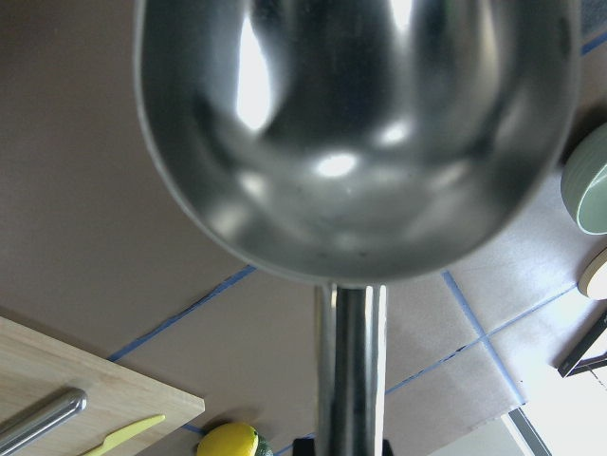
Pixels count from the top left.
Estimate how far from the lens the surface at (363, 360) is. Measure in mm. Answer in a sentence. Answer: The distance between the camera and the surface at (363, 360) comes out to 111 millimetres.
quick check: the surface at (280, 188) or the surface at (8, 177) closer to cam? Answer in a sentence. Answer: Of the surface at (280, 188) and the surface at (8, 177), the shallower in depth is the surface at (280, 188).
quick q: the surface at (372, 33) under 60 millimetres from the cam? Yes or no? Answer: no
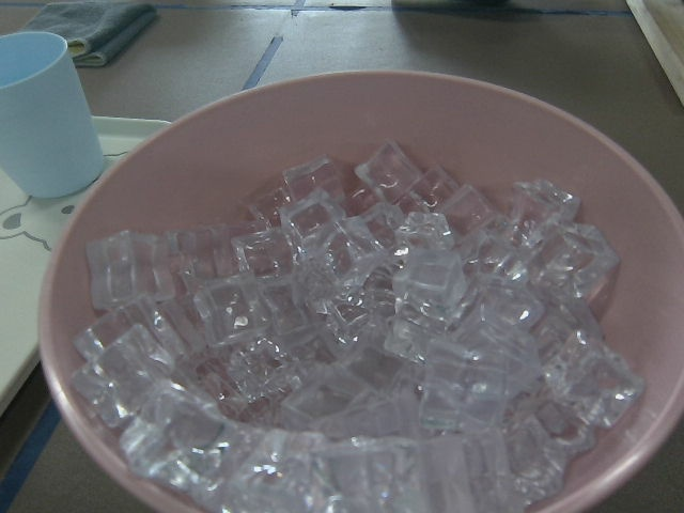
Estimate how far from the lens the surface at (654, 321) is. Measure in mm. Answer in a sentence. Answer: The distance between the camera and the surface at (654, 321) comes out to 154 millimetres.
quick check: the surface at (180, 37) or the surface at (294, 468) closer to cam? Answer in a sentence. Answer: Of the surface at (180, 37) and the surface at (294, 468), the shallower in depth is the surface at (294, 468).
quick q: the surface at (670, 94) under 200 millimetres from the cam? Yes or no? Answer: no
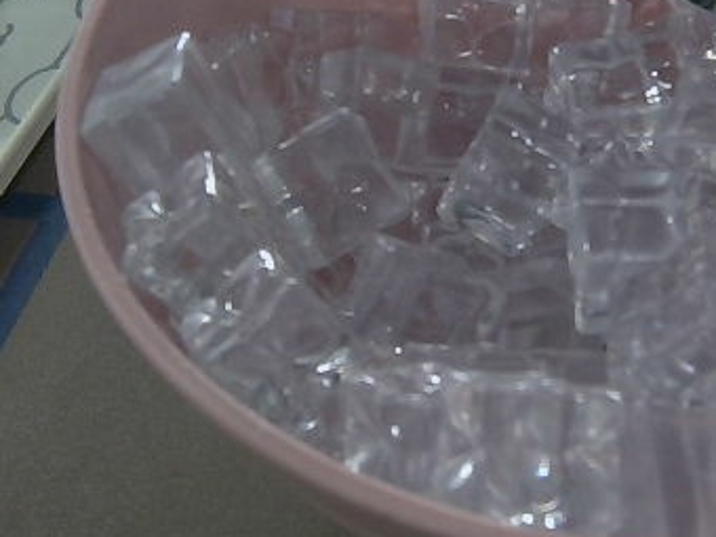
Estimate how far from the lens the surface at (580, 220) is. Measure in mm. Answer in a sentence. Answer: The distance between the camera and the surface at (580, 220) comes out to 173 millimetres.
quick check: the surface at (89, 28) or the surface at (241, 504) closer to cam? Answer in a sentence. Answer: Of the surface at (89, 28) and the surface at (241, 504), the shallower in depth is the surface at (89, 28).
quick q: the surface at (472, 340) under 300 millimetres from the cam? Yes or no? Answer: yes
